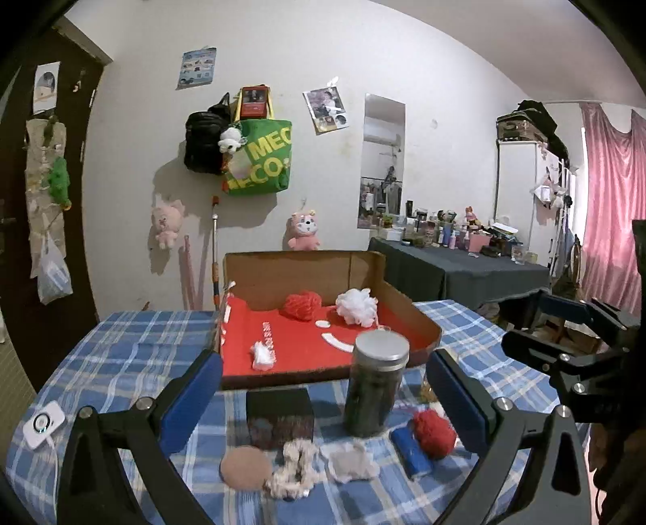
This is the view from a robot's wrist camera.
I need to know: is the surface at (461, 296) nearer the camera than the blue plaid tablecloth at (133, 347) is? (yes/no)

No

Looking at this photo, what's the depth of the red puff at (302, 305)? Roughly is fine.

0.52 metres

Can you tell how far the white puff at (357, 307) is from the camera? Roughly is fine.

0.51 metres

how far is it the grey-white cloth at (351, 465) to the black block at (280, 416)
Roughly is fine.

0.10 metres

the metal lid at (381, 348) further from lens than the cardboard box at (419, 323)
(yes/no)

No

Now find how far the cardboard box at (419, 323) is from the white puff at (357, 307). Roughly is fine.

0.13 metres

From the camera's point of view, is the red yarn ball at (433, 434) or the fluffy scrunchie at (293, 473) farther away?

The red yarn ball

